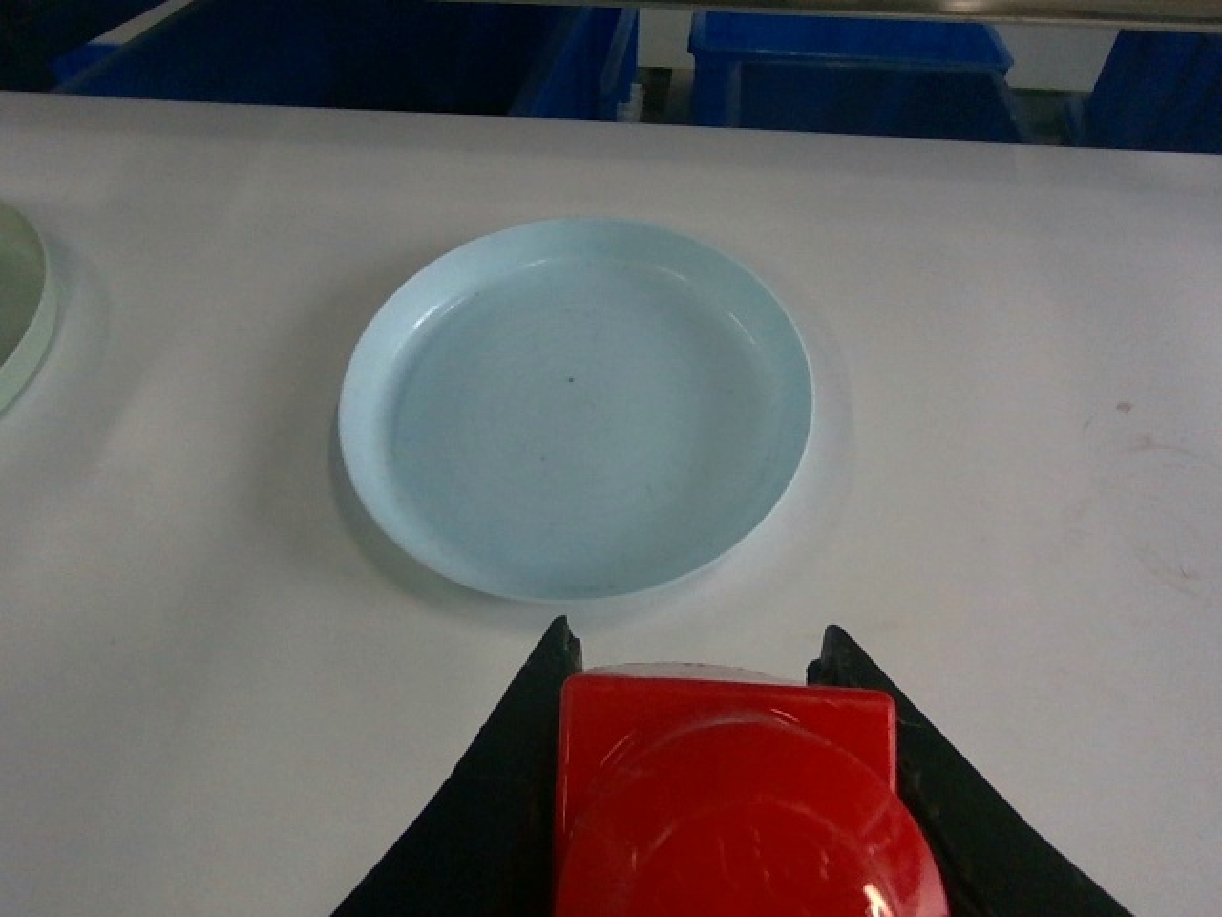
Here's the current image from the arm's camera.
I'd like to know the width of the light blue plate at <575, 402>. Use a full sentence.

In reality, the light blue plate at <575, 402> is 18.3 cm wide.

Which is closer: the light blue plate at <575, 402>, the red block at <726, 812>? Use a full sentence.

Of the light blue plate at <575, 402> and the red block at <726, 812>, the shallower in depth is the red block.

